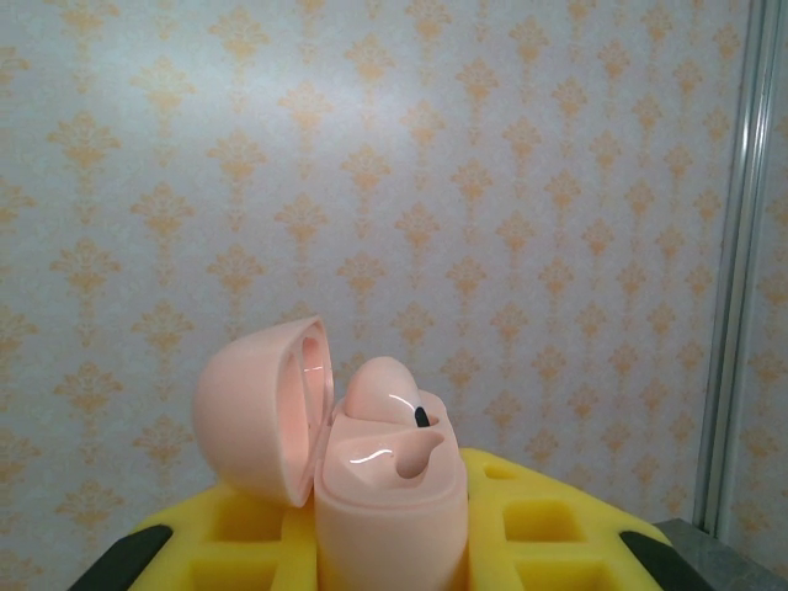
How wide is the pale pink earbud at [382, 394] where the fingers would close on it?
Best guess: 0.012 meters.

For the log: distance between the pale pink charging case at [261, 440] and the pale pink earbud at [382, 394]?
About 0.028 meters.

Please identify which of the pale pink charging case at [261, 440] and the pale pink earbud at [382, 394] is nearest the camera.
The nearer one is the pale pink charging case.

